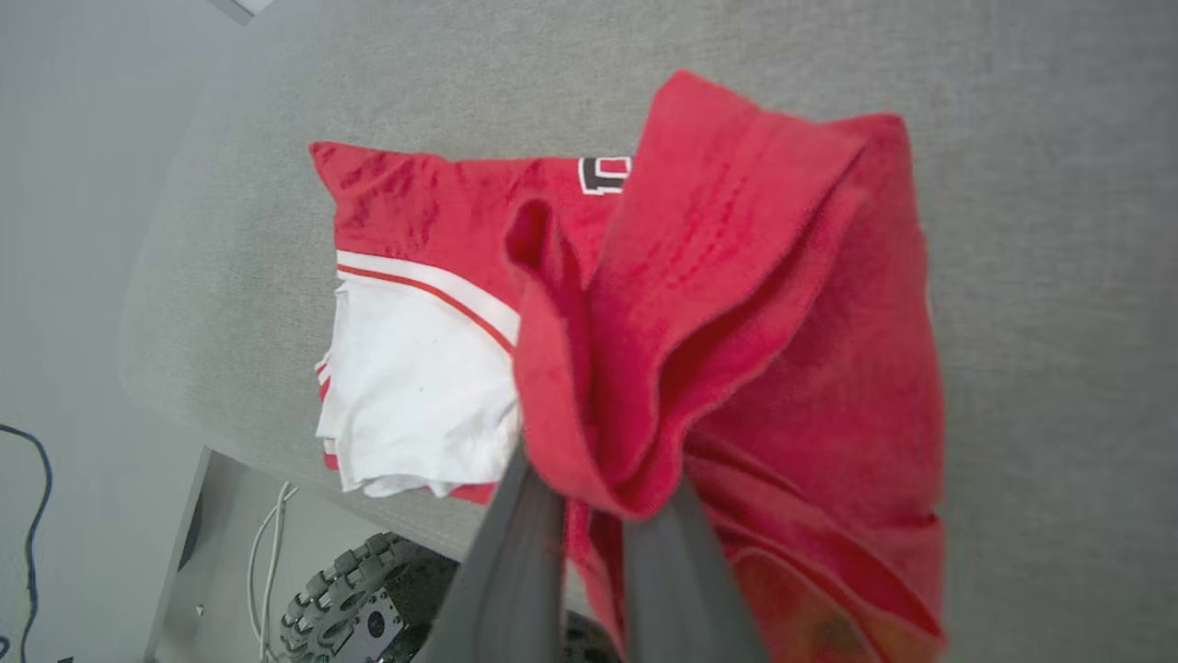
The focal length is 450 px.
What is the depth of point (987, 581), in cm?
12.9
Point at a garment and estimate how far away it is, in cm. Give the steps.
Location: (423, 368)
Edge pixels: (452, 490), (469, 161)
Apparent size = √((469 - 452)² + (490 - 161)²) = 329 px
Real size ≈ 15.9 cm
Distance = focal length · real size / apparent size = 450 · 15.9 / 329 = 21.7 cm
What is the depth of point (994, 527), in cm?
13.0
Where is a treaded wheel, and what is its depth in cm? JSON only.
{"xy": [345, 599], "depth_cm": 48.7}
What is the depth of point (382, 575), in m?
0.50
